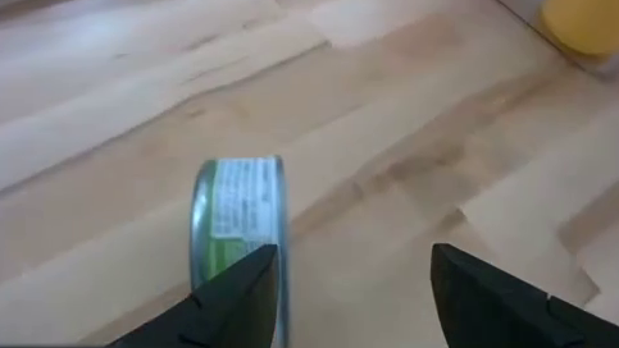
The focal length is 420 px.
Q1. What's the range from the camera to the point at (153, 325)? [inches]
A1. The camera is 2.5 inches from the point at (153, 325).

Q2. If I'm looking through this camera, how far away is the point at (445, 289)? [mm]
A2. The camera is 96 millimetres from the point at (445, 289).

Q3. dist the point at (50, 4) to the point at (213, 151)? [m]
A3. 0.156 metres

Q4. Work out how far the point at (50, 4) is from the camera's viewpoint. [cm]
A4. Maybe 28.5 centimetres.

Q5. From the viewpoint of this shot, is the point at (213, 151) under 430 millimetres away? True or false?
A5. True.

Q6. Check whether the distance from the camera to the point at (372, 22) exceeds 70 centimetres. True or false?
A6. False.

